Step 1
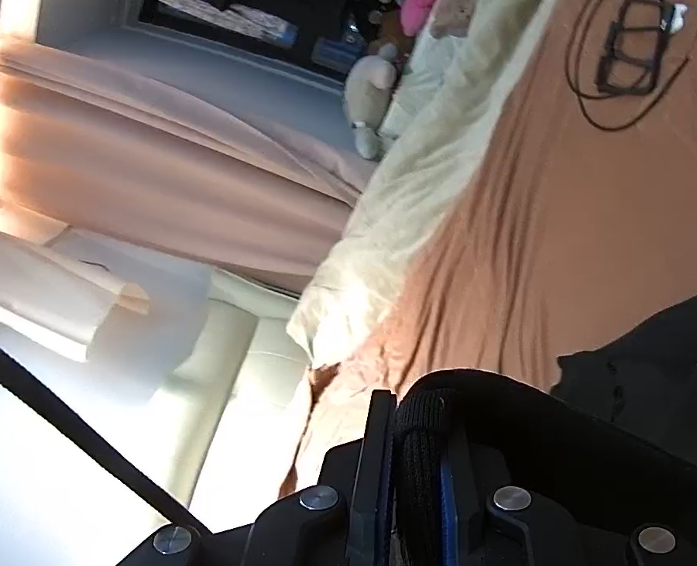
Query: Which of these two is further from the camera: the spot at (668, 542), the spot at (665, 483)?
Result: the spot at (665, 483)
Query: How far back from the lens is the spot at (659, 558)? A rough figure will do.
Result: 0.06 meters
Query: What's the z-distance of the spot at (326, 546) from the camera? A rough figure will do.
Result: 0.07 meters
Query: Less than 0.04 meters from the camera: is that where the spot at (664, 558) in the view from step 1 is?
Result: no
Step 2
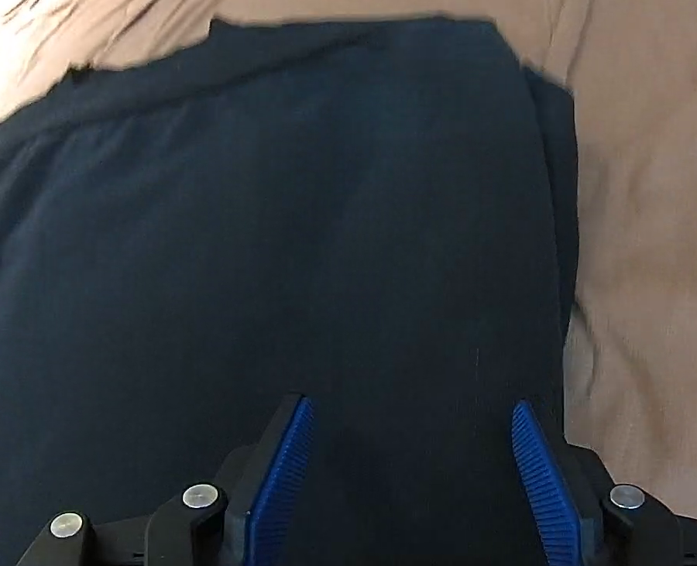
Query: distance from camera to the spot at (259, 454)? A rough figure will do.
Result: 0.09 meters
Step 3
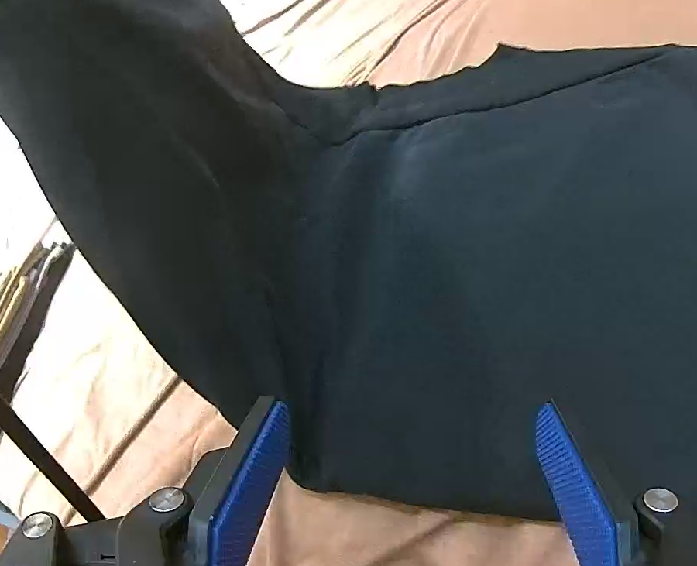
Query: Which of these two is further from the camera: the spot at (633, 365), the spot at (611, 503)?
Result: the spot at (633, 365)
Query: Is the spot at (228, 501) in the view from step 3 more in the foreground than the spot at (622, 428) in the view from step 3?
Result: yes
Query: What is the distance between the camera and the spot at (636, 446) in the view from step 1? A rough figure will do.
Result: 0.11 meters
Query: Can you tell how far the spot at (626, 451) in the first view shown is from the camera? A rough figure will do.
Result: 0.11 meters
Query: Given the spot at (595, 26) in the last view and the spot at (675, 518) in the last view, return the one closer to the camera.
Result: the spot at (675, 518) in the last view
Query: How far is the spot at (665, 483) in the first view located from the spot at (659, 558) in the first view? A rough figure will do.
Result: 0.06 meters
